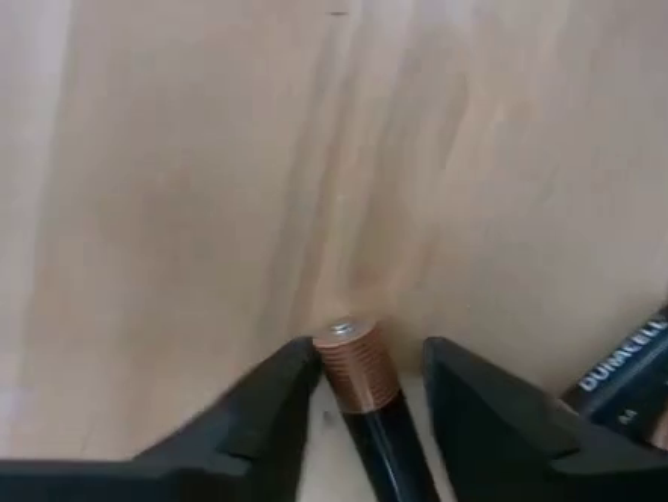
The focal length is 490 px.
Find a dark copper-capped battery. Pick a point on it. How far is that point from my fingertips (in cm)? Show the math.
Where the fingertips would meet: at (373, 362), depth ≈ 11.0 cm
Dark copper-capped battery: at (368, 416), depth ≈ 9.8 cm
Ahead = object depth - fingertip depth = 9.8 - 11.0 = -1.2 cm
Right of the fingertips ≈ -0.2 cm
Down from the fingertips ≈ 0.9 cm
Distance = √(ahead² + right² + down²) = √((-1.2)² + (-0.2)² + 0.9²) = 1.5 cm
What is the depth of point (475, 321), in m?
0.111
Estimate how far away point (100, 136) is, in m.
0.098
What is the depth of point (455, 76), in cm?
9.7
